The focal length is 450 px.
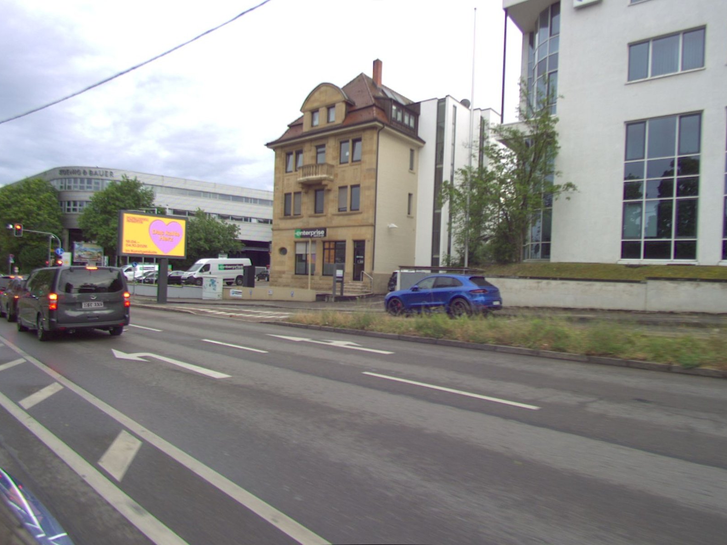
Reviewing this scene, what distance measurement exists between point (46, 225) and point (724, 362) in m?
81.5

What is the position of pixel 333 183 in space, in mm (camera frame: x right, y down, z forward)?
(-2072, -6008, 31701)

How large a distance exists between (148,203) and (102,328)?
66.9m

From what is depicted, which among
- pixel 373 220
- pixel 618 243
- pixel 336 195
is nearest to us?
pixel 618 243

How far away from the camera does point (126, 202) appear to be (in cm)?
6925

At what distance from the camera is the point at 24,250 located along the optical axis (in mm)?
67452

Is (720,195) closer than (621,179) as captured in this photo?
Yes

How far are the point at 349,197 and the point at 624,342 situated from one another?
24307 mm

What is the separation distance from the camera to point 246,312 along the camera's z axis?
23.2 meters

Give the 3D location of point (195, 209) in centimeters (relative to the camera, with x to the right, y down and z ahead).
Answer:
(-2944, -1077, 8066)

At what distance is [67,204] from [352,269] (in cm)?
6392

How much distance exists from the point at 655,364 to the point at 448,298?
8.47 m

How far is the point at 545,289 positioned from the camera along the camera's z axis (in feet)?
59.4

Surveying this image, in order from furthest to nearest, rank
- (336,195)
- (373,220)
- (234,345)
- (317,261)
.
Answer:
1. (317,261)
2. (336,195)
3. (373,220)
4. (234,345)

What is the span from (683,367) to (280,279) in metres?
30.1

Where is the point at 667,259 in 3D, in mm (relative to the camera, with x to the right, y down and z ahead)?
(12766, -549, 18575)

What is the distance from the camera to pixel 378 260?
99.1 feet

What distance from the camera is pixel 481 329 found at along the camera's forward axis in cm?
1019

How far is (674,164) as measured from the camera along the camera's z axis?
18356mm

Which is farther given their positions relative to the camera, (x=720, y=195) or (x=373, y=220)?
(x=373, y=220)

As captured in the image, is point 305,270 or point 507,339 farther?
point 305,270

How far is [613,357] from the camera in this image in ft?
26.2

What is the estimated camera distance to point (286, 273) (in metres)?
34.7
